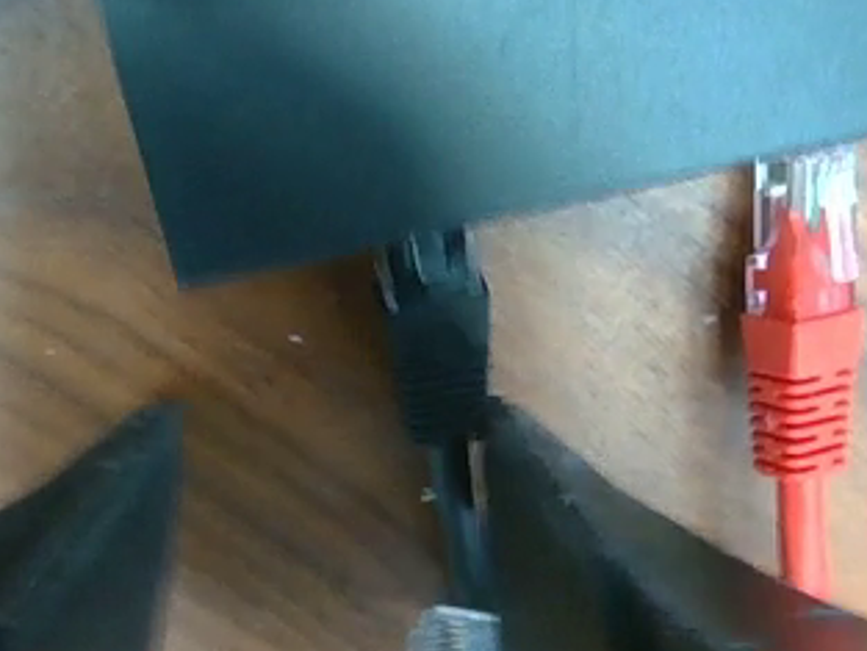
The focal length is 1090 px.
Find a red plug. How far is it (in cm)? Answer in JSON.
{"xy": [804, 319], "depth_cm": 13.6}
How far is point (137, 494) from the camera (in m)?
0.122
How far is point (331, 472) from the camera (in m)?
0.156
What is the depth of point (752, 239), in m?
0.143
